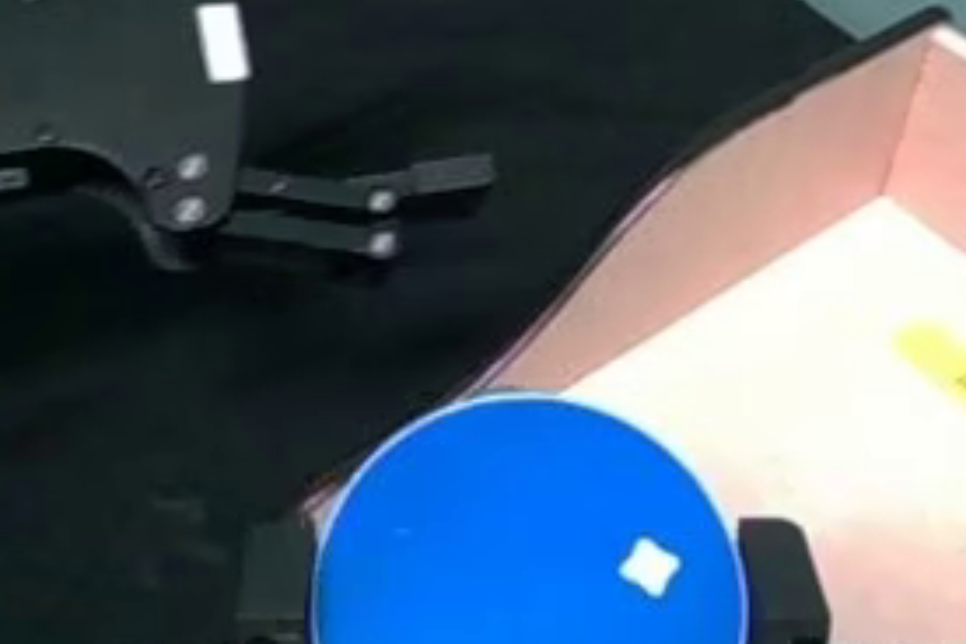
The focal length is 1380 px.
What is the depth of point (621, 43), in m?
0.540
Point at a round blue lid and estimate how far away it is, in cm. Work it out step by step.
Position in the image: (530, 582)
Opposite edges: (313, 609), (743, 609)
Span in the image = 743 - 313 = 430 px
Real span ≈ 4.6 cm
Distance from the camera = focal length * real span / span in the image = 1380 * 4.6 / 430 = 14.8 cm
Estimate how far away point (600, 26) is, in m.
0.547
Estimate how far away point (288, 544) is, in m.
0.153
